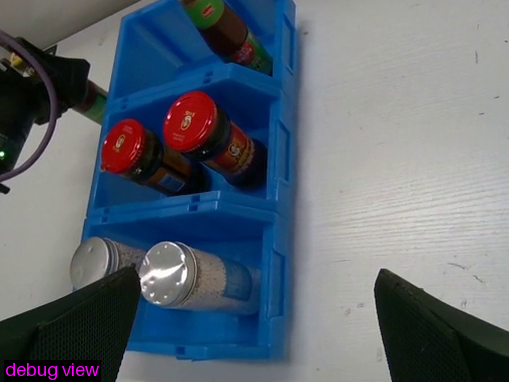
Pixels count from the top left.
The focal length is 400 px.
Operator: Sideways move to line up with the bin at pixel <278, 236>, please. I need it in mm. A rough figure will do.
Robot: right 11 mm
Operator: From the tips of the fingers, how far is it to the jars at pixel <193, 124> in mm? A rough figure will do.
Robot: roughly 291 mm
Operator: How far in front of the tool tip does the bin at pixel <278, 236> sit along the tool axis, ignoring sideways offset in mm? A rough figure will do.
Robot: roughly 184 mm
